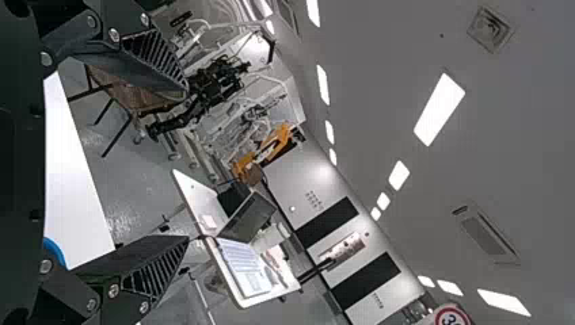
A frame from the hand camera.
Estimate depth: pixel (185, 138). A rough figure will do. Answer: Depth: 4.3 m.
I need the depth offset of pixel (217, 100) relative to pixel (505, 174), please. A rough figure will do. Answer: Depth difference is 0.7 m.
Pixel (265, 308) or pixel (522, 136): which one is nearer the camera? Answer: Should be pixel (522, 136).
